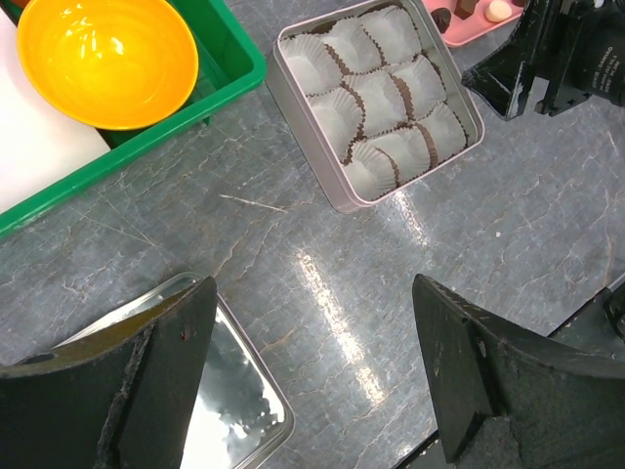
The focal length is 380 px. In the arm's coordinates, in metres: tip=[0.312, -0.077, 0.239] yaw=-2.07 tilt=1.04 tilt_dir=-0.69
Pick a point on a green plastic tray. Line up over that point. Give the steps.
Green plastic tray: pixel (232, 67)
Where the gripper would land: (241, 286)
Offset right in the image ≈ -0.017 m
Offset up in the image ≈ 0.201 m
Image right, in the arm's axes = (cos(yaw), sin(yaw)) = (cos(-2.07), sin(-2.07)) = (-0.479, -0.878)
Image up, in the arm's axes = (-sin(yaw), cos(yaw)) = (0.878, -0.479)
Move = offset right × image right + offset up × image up = -0.017 × (-0.479, -0.878) + 0.201 × (0.878, -0.479) = (0.185, -0.081) m
Goal = tip + move = (0.312, -0.077) + (0.185, -0.081) = (0.497, -0.158) m
Length of the move = √(0.185² + (-0.081)²) = 0.202 m
Lined up before moving (within 0.02 m)? 0.202 ≥ 0.02, so no
